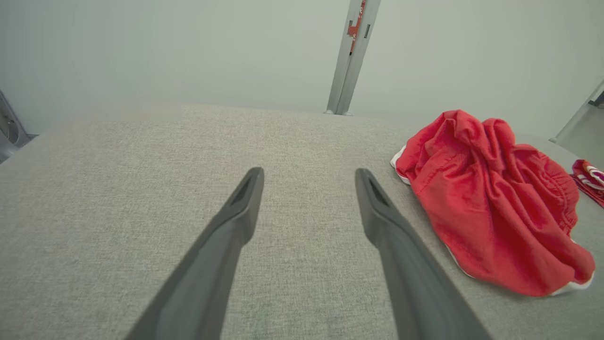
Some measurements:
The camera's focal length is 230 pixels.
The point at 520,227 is 5.1 cm above the table.
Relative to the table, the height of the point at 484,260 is 1.9 cm.
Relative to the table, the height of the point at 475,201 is 5.0 cm.
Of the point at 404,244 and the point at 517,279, the point at 404,244 is higher.
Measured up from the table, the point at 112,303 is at 0.0 cm.
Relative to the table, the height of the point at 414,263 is 13.3 cm.
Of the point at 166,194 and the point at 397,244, the point at 166,194 is lower.
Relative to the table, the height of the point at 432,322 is 13.4 cm.
